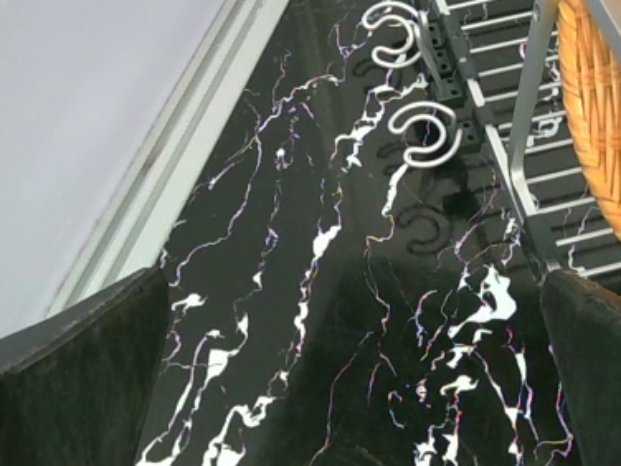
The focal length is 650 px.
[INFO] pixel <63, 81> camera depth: 46.8 cm
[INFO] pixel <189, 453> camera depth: 40.8 cm
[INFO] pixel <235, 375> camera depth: 42.5 cm
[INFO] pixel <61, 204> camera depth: 50.2 cm
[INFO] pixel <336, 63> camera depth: 53.4 cm
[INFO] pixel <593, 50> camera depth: 25.2 cm
